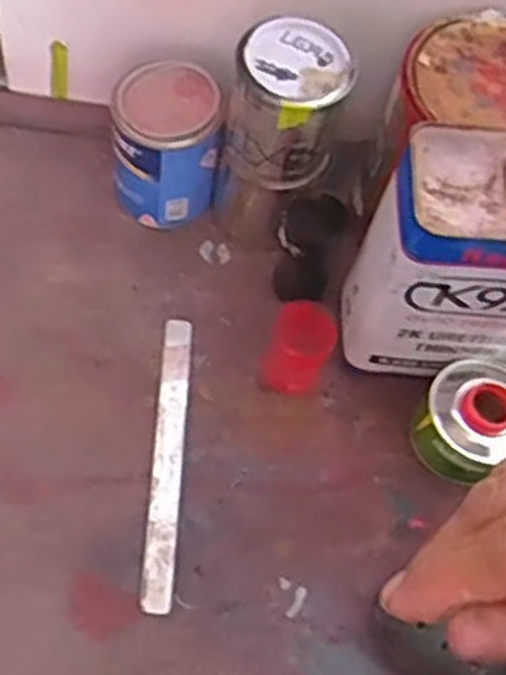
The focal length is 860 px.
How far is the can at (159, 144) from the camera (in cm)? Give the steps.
Edges: (167, 60), (167, 230)
True span ~ 17.0 cm
Span in pixels = 230 - 60 = 170 px
Distance from the camera = focal length * true span / span in pixels = 860 * 17.0 / 170 = 86.0 cm
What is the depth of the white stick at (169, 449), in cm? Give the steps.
Edges: (180, 319), (154, 615)
True span ~ 27.6 cm
Span in pixels = sqrt((180 - 154)**2 + (615 - 319)**2) = 297 px
Distance from the camera = focal length * true span / span in pixels = 860 * 27.6 / 297 = 79.9 cm
